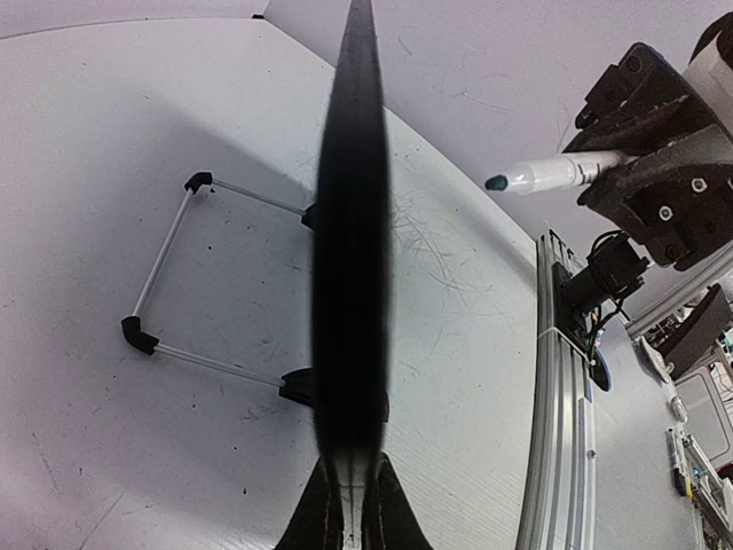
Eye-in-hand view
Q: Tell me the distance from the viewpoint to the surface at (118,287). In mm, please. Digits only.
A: 211
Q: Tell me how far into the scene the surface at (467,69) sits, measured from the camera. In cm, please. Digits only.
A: 62.4
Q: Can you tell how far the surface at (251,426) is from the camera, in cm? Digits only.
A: 20.8
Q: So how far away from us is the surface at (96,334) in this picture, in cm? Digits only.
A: 18.6
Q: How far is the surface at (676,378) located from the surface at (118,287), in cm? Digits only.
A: 173.4
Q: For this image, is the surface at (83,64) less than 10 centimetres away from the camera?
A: no
